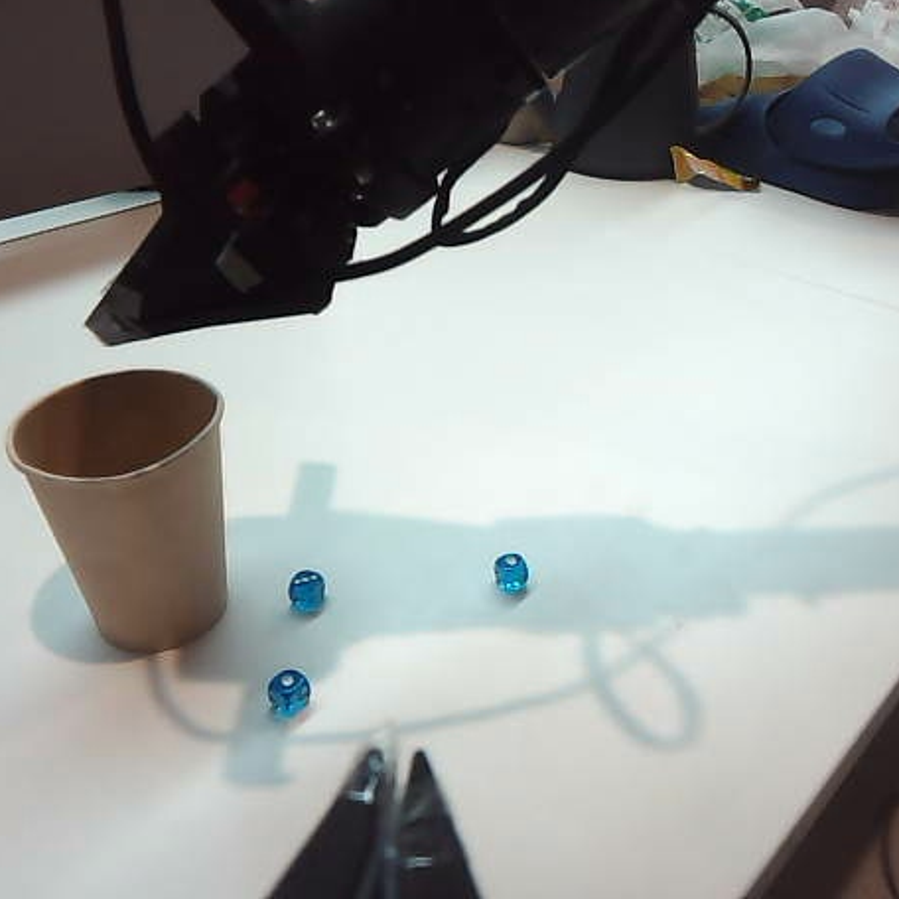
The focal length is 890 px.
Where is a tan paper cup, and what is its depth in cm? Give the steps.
Location: (119, 456)
Opposite edges: (114, 375), (120, 647)
Span in the image = √((120 - 114)² + (647 - 375)²) = 272 px
True span ≈ 10.8 cm
Depth = focal length · true span / span in the image = 890 · 10.8 / 272 = 35.3 cm
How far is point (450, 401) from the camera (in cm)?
52.7
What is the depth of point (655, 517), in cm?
43.6
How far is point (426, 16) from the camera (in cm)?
23.3
